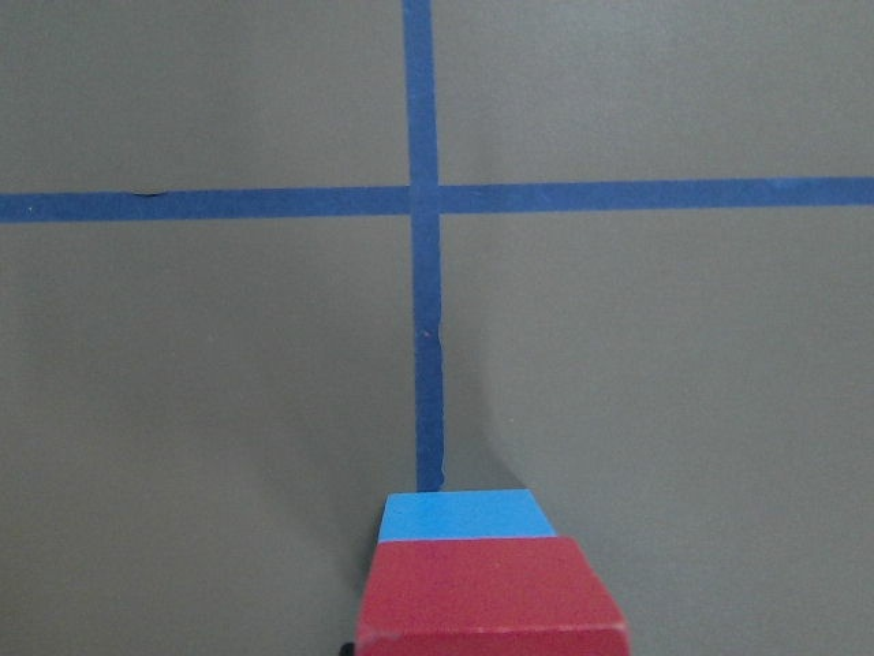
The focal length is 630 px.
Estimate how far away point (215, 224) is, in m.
0.221
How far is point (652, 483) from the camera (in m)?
0.225
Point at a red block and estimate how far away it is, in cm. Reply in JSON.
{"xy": [511, 595], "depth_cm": 13.4}
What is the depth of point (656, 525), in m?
0.226
